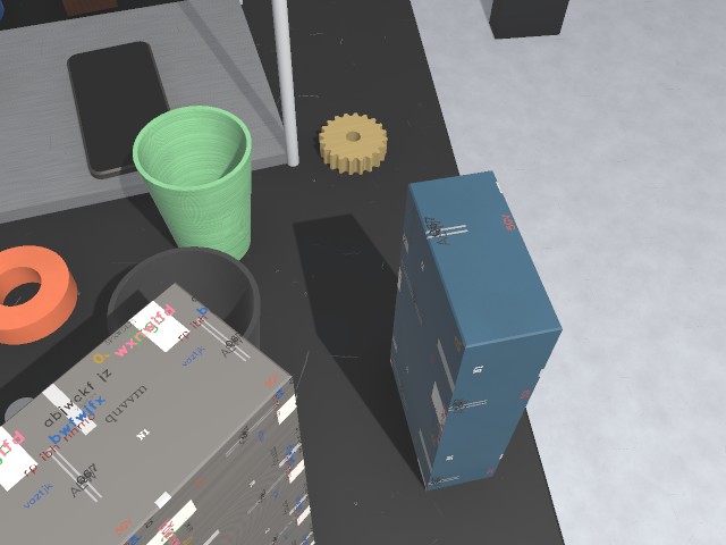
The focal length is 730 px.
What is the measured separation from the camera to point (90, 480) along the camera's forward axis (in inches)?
8.70

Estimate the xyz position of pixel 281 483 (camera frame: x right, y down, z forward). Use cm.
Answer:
(-3.3, 8.7, 30.0)

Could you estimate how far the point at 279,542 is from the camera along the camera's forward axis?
1.148ft

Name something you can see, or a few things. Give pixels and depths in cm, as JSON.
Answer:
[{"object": "cup", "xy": [196, 160], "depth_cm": 50.6}, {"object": "phone", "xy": [115, 103], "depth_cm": 58.9}, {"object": "gear", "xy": [353, 143], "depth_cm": 57.4}]

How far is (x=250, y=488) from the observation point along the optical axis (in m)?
0.272

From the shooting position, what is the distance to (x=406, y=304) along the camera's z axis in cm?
39.2

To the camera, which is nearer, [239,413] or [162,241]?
[239,413]

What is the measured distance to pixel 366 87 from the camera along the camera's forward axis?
63.4cm

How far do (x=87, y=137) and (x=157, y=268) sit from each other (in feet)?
0.748

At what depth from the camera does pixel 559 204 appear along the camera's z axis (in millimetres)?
1652

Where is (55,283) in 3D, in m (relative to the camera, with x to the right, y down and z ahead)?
(-0.207, 0.007, 0.489)

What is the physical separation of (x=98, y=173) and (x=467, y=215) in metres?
0.333

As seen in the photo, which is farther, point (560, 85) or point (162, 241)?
point (560, 85)

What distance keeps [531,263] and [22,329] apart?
1.101 ft

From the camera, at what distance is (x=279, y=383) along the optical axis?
241 mm

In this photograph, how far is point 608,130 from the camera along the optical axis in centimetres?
179.4

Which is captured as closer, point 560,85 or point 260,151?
point 260,151

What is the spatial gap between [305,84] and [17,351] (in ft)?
1.050
